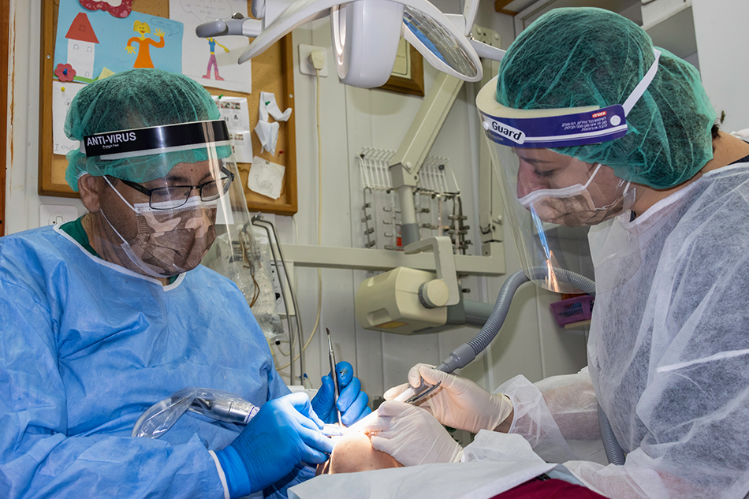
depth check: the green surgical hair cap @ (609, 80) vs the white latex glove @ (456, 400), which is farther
white latex glove
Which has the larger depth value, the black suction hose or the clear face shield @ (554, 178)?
black suction hose
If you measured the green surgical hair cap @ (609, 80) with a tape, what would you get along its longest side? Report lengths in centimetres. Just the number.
25.8
